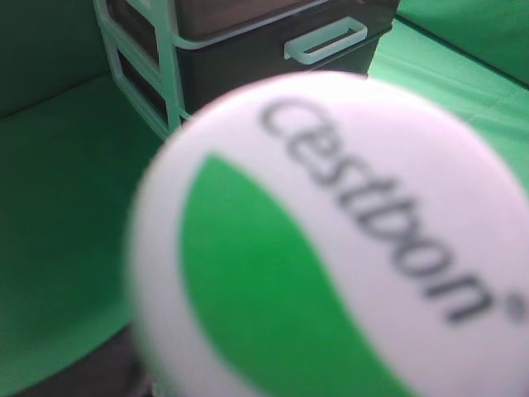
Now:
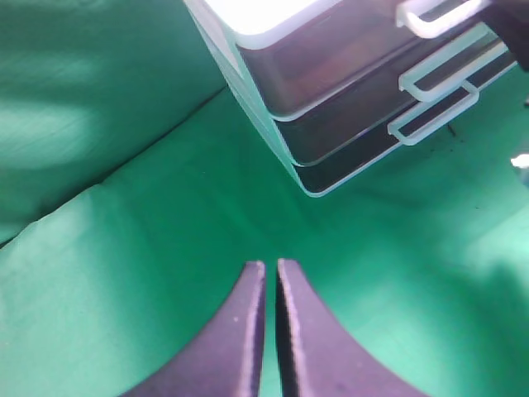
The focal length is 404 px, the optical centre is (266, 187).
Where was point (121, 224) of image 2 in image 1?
out of view
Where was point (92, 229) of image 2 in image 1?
out of view
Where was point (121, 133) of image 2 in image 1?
out of view
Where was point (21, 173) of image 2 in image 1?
out of view
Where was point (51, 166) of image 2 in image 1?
out of view
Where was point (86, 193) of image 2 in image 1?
out of view
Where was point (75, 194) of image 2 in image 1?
out of view
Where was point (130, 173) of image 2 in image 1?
out of view
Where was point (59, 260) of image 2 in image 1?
out of view
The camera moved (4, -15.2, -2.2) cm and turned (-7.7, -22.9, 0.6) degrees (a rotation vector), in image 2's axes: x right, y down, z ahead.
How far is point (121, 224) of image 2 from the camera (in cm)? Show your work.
In image 1: out of view, so can't triangulate
Estimated depth ~ 57.3 cm
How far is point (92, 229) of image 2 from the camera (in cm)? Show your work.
In image 1: out of view, so can't triangulate
Estimated depth ~ 57.9 cm
